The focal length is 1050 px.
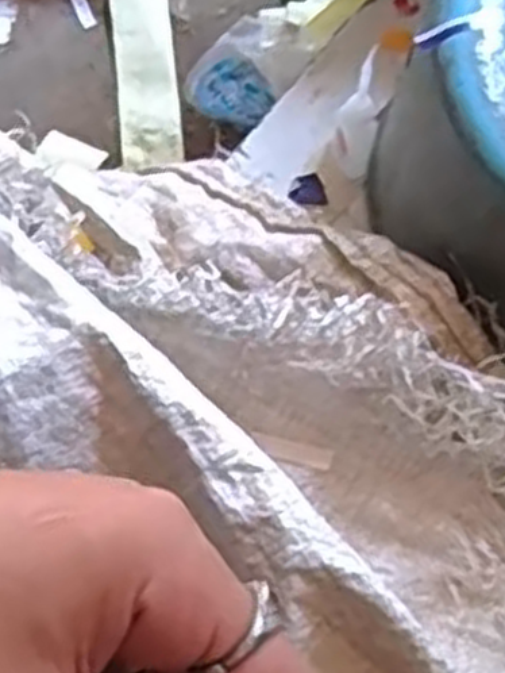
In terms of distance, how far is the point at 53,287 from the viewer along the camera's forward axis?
1.493 ft

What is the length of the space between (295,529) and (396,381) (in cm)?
7.9

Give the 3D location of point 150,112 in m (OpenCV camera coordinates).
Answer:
(-0.075, -0.164, 0.765)

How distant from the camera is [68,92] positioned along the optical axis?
77.8 cm

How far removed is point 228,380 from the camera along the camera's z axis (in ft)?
1.616

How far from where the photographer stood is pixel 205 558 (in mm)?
219

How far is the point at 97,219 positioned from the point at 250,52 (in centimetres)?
25.0

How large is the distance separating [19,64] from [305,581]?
511mm

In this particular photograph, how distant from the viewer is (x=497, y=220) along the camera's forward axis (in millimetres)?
458

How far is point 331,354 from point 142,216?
18.5 centimetres

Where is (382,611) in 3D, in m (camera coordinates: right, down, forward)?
(0.052, 0.110, 0.427)

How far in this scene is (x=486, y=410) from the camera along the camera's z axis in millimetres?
449

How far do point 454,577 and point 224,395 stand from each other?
13.2 centimetres

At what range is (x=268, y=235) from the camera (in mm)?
545

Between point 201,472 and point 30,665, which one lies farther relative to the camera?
point 201,472

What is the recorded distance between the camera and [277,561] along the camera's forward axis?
0.426m

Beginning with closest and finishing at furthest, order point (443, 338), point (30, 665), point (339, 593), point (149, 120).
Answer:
point (30, 665) → point (339, 593) → point (443, 338) → point (149, 120)

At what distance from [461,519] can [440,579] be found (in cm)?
2.9

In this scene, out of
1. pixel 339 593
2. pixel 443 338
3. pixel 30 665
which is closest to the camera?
pixel 30 665

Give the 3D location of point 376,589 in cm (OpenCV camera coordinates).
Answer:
(4.9, 10.1, 42.5)

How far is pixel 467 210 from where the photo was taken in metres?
0.474

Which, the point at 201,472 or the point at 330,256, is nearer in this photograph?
the point at 201,472

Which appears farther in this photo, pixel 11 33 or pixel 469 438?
pixel 11 33
